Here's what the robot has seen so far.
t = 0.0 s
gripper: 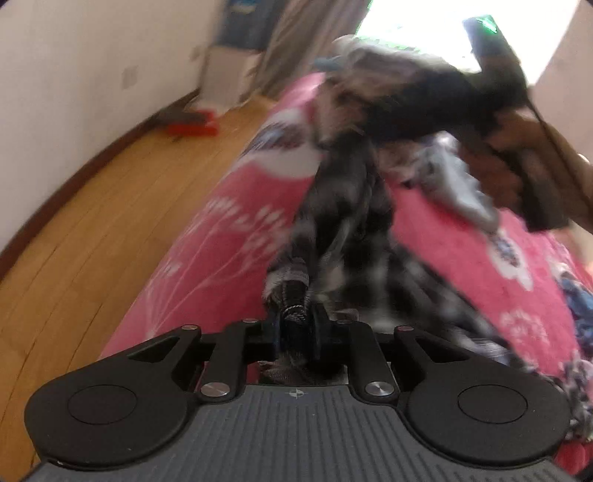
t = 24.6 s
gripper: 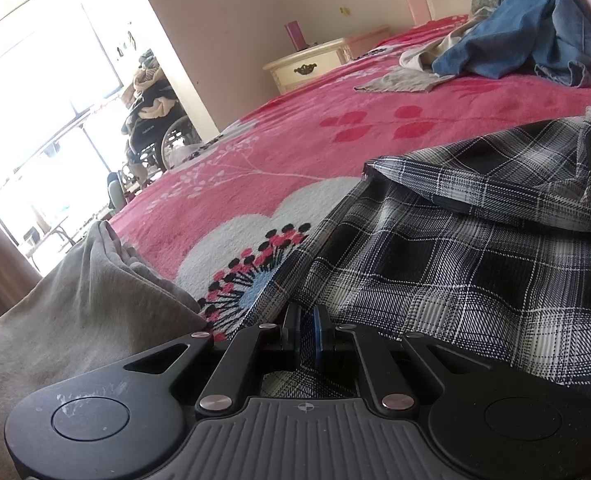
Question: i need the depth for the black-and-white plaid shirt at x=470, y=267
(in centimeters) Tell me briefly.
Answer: Roughly 13.0 centimeters.

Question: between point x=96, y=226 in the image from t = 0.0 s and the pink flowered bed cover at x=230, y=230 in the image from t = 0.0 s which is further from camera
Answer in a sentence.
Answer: Point x=96, y=226 in the image from t = 0.0 s lies farther out.

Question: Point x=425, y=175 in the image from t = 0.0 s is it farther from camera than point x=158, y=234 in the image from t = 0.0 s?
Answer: nope

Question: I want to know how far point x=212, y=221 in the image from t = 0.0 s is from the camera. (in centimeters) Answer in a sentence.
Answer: Its depth is about 29.1 centimeters.

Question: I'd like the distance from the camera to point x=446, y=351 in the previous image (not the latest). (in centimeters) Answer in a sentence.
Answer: That's 7.4 centimeters.

